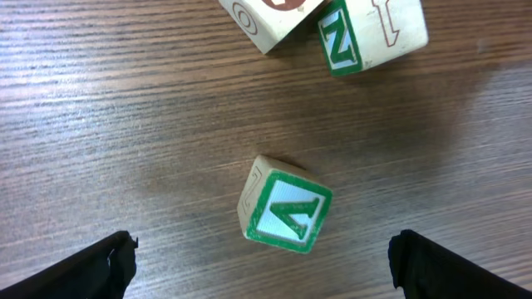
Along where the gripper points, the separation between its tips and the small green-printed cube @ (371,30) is 4.1 cm.
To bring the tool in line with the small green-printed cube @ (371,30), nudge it right.
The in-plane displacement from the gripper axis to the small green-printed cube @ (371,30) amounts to 4.1 cm to the right and 6.8 cm up.
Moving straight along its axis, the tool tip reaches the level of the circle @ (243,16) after 4.7 cm.
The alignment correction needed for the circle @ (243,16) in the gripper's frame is 0.8 cm to the left and 7.3 cm up.
